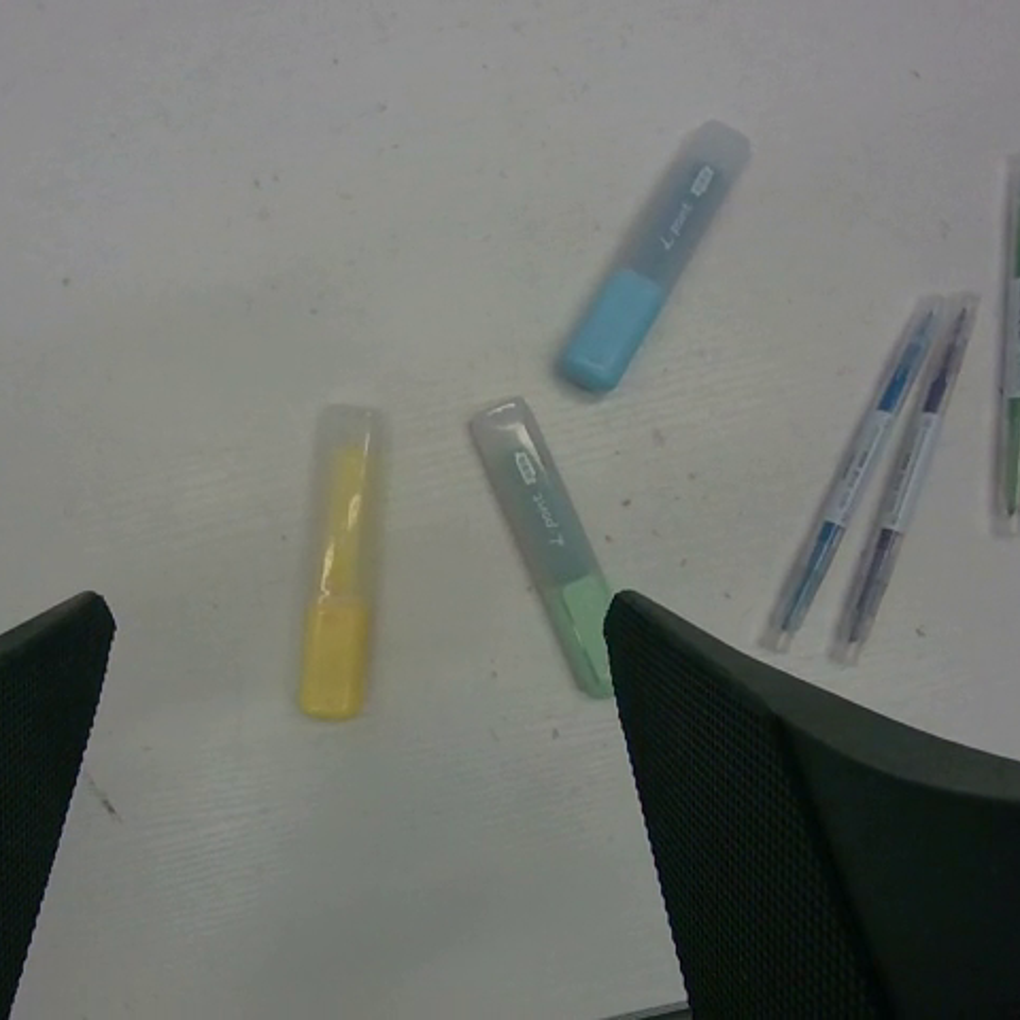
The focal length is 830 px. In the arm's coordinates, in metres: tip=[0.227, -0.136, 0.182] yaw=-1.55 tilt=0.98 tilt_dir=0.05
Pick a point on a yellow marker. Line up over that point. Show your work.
Yellow marker: at (334, 657)
Where the gripper would land: (385, 641)
Error right in the image ≈ -0.018 m
Error up in the image ≈ -0.007 m
Image right, in the arm's axes = (cos(yaw), sin(yaw)) = (cos(-1.55), sin(-1.55)) = (0.021, -1.000)
Image up, in the arm's axes = (-sin(yaw), cos(yaw)) = (1.000, 0.021)
Move = error right × image right + error up × image up = -0.018 × (0.021, -1.000) + (-0.007) × (1.000, 0.021) = (-0.007, 0.018) m
Goal = tip + move = (0.227, -0.136) + (-0.007, 0.018) = (0.220, -0.118) m
Distance to move = √((-0.007)² + 0.018²) = 0.019 m
Already lined up (within 0.02 m)? 0.019 < 0.02, so yes
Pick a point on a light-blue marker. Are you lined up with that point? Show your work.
Light-blue marker: at (651, 260)
Where the gripper would land: (385, 641)
Error right in the image ≈ 0.101 m
Error up in the image ≈ 0.144 m
Image right, in the arm's axes = (cos(yaw), sin(yaw)) = (cos(-1.55), sin(-1.55)) = (0.021, -1.000)
Image up, in the arm's axes = (-sin(yaw), cos(yaw)) = (1.000, 0.021)
Move = error right × image right + error up × image up = 0.101 × (0.021, -1.000) + 0.144 × (1.000, 0.021) = (0.146, -0.098) m
Goal = tip + move = (0.227, -0.136) + (0.146, -0.098) = (0.373, -0.234) m
Distance to move = √(0.146² + (-0.098)²) = 0.176 m
Lined up (within 0.02 m)? 0.176 ≥ 0.02, so no
